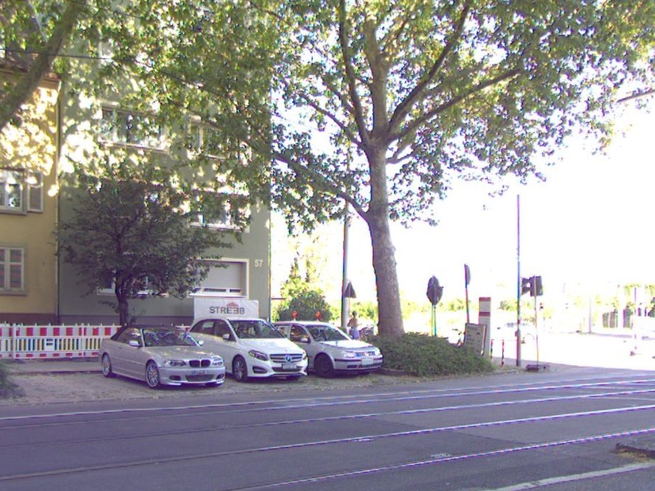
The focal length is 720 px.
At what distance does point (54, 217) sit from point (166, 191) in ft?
13.5

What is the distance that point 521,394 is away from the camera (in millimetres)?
13470

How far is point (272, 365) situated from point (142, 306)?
42.9 ft

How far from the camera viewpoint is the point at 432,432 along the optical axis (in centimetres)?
883

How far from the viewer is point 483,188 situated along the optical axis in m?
27.7

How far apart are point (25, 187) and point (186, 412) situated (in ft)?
63.4

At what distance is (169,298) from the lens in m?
29.6

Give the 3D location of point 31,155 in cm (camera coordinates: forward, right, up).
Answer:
(2675, -1130, 338)

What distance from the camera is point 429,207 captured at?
26.7 metres

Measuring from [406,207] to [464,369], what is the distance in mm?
7832

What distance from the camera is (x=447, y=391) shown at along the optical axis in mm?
13544

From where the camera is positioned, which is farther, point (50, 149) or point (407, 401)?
point (50, 149)

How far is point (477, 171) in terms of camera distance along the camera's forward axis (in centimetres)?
2779

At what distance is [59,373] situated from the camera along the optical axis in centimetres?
1644

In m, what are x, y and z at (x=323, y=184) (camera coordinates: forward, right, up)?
(21.85, -0.18, 1.73)

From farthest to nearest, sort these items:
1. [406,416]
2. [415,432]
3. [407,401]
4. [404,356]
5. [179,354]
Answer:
1. [404,356]
2. [179,354]
3. [407,401]
4. [406,416]
5. [415,432]

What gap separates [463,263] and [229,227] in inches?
378

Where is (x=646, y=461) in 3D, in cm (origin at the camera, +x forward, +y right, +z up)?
(753, 317, -210)

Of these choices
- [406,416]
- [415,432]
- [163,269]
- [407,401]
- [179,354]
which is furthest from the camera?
[163,269]

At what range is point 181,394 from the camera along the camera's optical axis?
13.4 meters

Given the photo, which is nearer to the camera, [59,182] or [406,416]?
[406,416]

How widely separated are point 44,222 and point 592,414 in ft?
71.8

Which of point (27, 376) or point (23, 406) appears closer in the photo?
point (23, 406)
